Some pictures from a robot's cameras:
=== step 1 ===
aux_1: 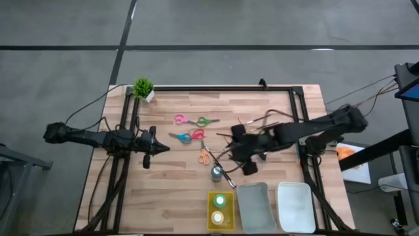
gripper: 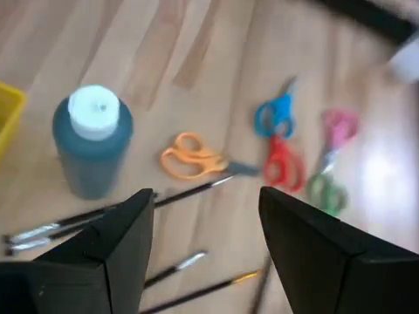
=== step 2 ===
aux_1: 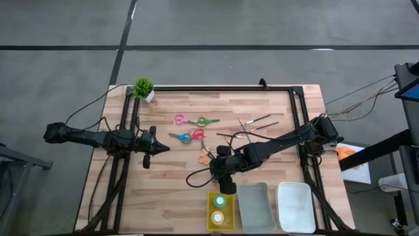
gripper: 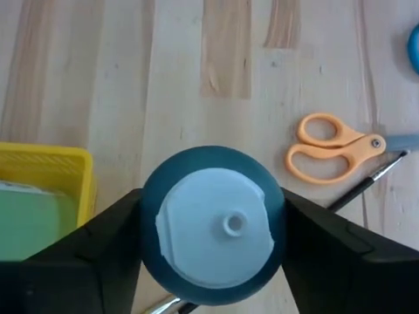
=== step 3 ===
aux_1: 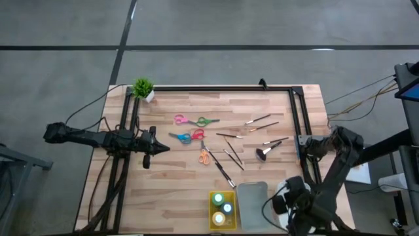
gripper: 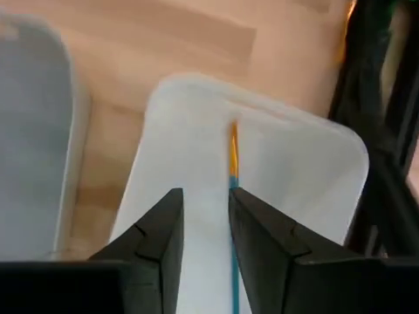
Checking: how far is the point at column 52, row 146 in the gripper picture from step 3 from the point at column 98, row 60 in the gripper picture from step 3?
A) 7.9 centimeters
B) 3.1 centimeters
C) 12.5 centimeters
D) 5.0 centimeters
A

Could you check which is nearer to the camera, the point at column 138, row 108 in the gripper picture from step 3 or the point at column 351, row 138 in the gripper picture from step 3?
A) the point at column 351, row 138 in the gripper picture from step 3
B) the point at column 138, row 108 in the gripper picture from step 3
A

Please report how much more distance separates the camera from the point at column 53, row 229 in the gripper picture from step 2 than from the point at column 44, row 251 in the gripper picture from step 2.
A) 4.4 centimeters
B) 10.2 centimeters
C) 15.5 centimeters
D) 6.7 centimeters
B

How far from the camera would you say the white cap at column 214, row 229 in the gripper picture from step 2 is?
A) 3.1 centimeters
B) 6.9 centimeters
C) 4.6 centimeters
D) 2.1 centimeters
B

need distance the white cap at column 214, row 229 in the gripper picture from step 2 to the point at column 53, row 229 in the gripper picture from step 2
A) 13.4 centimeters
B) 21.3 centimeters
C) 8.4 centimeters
A

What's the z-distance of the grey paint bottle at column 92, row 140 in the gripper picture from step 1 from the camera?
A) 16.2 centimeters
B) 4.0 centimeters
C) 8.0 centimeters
A

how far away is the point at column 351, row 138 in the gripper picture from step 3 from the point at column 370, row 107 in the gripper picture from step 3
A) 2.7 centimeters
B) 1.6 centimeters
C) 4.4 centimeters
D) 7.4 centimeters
D

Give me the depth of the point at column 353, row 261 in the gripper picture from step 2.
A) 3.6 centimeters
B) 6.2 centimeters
B

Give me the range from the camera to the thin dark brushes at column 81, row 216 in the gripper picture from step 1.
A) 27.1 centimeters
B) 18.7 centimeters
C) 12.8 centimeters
A

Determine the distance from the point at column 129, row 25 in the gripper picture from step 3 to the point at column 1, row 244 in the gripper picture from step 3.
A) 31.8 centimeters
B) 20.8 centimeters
B

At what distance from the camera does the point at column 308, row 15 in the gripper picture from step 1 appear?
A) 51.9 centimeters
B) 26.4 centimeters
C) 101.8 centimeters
A

